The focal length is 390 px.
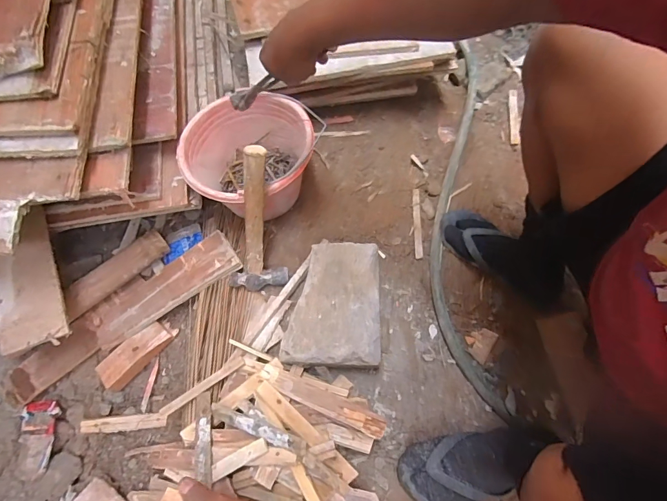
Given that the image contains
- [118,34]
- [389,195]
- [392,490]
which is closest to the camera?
[392,490]

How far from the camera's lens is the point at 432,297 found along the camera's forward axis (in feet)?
2.565

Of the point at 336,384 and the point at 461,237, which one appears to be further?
the point at 461,237

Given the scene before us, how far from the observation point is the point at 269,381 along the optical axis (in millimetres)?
631

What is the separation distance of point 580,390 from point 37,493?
98.5cm

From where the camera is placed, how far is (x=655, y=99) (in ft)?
1.285

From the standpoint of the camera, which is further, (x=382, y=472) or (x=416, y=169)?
(x=416, y=169)

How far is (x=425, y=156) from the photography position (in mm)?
939

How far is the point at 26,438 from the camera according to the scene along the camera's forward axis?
701 mm

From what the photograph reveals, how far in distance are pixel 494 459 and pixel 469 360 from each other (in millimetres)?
194

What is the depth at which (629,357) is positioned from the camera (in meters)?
0.349

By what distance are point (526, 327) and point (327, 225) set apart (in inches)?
17.31

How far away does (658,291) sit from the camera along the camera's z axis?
0.322 meters

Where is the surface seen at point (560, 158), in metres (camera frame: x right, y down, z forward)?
(0.260, -0.105, 0.452)

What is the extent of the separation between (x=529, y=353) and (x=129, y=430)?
29.65 inches

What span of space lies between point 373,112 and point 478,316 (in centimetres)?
53.8

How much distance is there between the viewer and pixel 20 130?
558 millimetres

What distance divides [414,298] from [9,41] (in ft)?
2.551

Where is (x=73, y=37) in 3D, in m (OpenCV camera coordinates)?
(-0.420, -0.343, 0.619)

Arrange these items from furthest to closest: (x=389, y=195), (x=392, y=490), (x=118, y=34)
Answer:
(x=389, y=195) > (x=118, y=34) > (x=392, y=490)

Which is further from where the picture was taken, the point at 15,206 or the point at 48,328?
the point at 48,328

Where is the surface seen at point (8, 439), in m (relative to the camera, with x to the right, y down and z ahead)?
(-0.601, 0.350, 0.702)

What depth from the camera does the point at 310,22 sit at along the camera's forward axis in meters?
0.385
